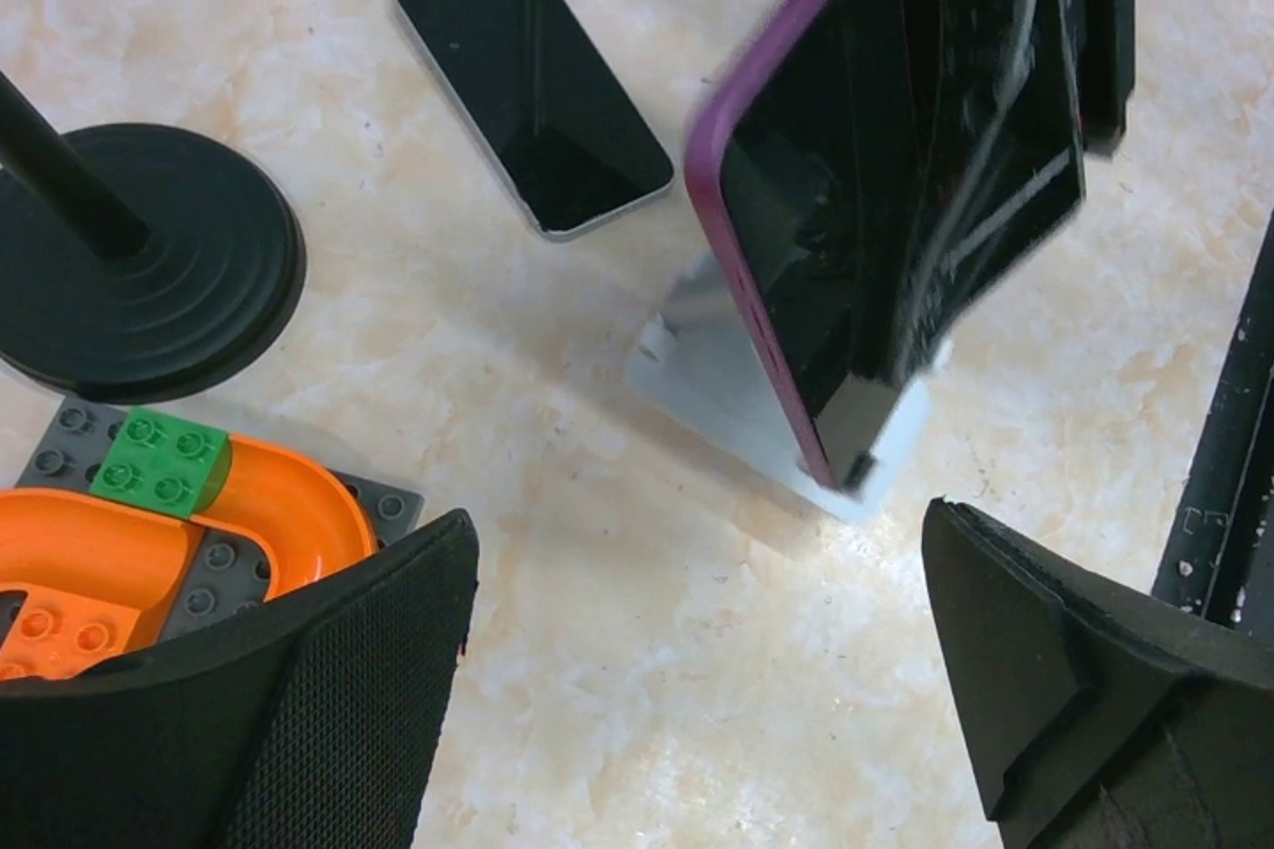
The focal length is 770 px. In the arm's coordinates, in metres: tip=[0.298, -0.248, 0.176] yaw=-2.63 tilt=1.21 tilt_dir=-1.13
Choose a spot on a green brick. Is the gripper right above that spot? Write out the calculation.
Green brick: at (163, 473)
Where the gripper would land: (640, 607)
Error right in the picture: about -0.162 m
Error up in the picture: about 0.037 m
Picture right, in the arm's axes = (cos(yaw), sin(yaw)) = (cos(-2.63), sin(-2.63)) = (-0.872, -0.490)
Picture up, in the arm's axes = (-sin(yaw), cos(yaw)) = (0.490, -0.872)
Move = error right * picture right + error up * picture up = -0.162 * (-0.872, -0.490) + 0.037 * (0.490, -0.872) = (0.159, 0.047) m
New position = tip + move = (0.298, -0.248) + (0.159, 0.047) = (0.457, -0.201) m
Length of the move = sqrt(0.159^2 + 0.047^2) = 0.166 m
Lined up (within 0.02 m)? 0.166 >= 0.02, so no
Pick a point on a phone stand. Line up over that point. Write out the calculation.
Phone stand: at (694, 370)
Where the gripper would land: (640, 607)
Error right in the picture: about 0.016 m
Error up in the picture: about 0.087 m
Picture right, in the arm's axes = (cos(yaw), sin(yaw)) = (cos(-2.63), sin(-2.63)) = (-0.872, -0.490)
Picture up, in the arm's axes = (-sin(yaw), cos(yaw)) = (0.490, -0.872)
Move = error right * picture right + error up * picture up = 0.016 * (-0.872, -0.490) + 0.087 * (0.490, -0.872) = (0.029, -0.084) m
New position = tip + move = (0.298, -0.248) + (0.029, -0.084) = (0.327, -0.332) m
Length of the move = sqrt(0.029^2 + (-0.084)^2) = 0.089 m
Lined up before moving (within 0.02 m)? 0.089 >= 0.02, so no
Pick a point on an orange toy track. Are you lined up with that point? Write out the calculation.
Orange toy track: at (75, 549)
Where the gripper would land: (640, 607)
Error right in the picture: about -0.184 m
Error up in the picture: about 0.012 m
Picture right, in the arm's axes = (cos(yaw), sin(yaw)) = (cos(-2.63), sin(-2.63)) = (-0.872, -0.490)
Picture up, in the arm's axes = (-sin(yaw), cos(yaw)) = (0.490, -0.872)
Move = error right * picture right + error up * picture up = -0.184 * (-0.872, -0.490) + 0.012 * (0.490, -0.872) = (0.166, 0.080) m
New position = tip + move = (0.298, -0.248) + (0.166, 0.080) = (0.464, -0.168) m
Length of the move = sqrt(0.166^2 + 0.080^2) = 0.184 m
Lined up (within 0.02 m)? 0.184 >= 0.02, so no
